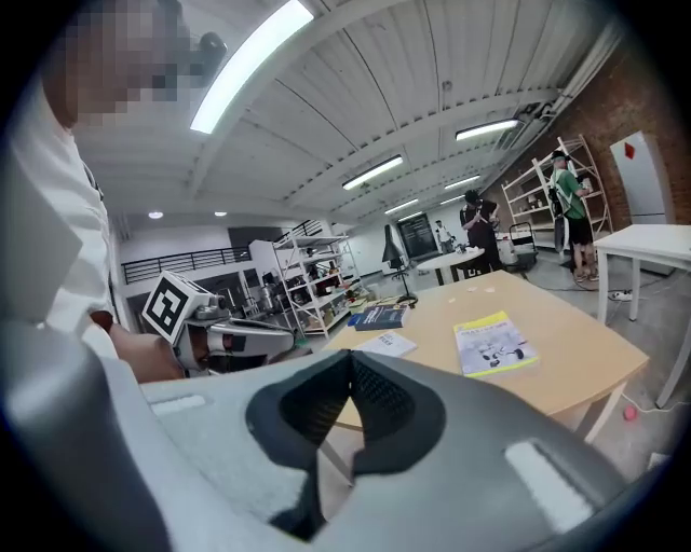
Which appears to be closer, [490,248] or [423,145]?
[490,248]

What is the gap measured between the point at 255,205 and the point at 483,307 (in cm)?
345.8

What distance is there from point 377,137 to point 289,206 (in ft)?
7.194

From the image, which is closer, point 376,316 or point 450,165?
point 376,316

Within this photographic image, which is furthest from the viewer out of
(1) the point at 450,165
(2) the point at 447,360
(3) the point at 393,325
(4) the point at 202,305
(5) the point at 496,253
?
(1) the point at 450,165

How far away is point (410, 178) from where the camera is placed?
4028 mm

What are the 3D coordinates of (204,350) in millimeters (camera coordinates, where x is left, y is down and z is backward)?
(170, 95, -144)

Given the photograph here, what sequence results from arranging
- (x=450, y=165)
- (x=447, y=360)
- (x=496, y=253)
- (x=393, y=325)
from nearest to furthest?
(x=447, y=360) → (x=393, y=325) → (x=496, y=253) → (x=450, y=165)

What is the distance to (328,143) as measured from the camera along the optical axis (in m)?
2.053

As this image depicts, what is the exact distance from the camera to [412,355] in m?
0.467

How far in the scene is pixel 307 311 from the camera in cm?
291.0

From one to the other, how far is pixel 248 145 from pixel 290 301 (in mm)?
2542

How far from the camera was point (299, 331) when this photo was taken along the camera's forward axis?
3035 mm

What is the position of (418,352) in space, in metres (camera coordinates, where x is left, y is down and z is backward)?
(-0.224, 0.263, -0.473)

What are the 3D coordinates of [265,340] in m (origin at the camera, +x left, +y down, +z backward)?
(0.097, 0.081, -0.169)

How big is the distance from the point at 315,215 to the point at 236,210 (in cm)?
215.1

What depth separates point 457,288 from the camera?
88.0 cm

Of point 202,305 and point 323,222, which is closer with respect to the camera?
point 202,305

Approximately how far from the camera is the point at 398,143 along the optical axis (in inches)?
83.73

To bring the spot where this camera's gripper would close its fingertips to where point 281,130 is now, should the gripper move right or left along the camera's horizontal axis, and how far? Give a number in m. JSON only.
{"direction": "left", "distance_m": 0.810}

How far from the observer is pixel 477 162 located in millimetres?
3552

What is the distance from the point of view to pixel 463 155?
313.3 centimetres

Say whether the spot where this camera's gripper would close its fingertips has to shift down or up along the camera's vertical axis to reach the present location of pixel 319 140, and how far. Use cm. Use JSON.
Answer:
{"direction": "up", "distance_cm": 188.3}

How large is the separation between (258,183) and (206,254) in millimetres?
6153

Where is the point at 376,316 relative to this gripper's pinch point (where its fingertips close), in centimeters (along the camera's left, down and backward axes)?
(-14.6, 18.0, -70.1)

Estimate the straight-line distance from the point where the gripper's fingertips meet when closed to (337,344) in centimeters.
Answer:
68.4

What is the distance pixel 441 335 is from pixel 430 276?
467.0 centimetres
